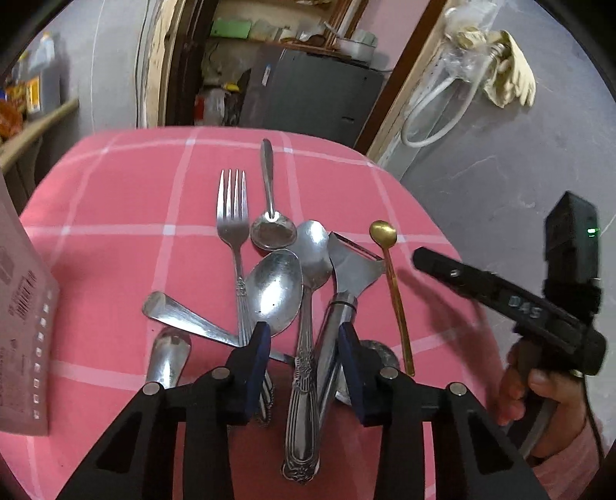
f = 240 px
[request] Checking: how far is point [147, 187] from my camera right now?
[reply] 6.2 in
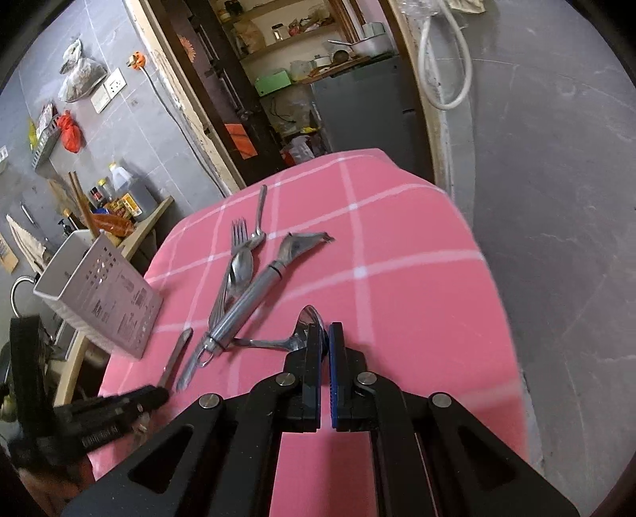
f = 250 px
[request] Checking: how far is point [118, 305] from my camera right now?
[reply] 8.6 in
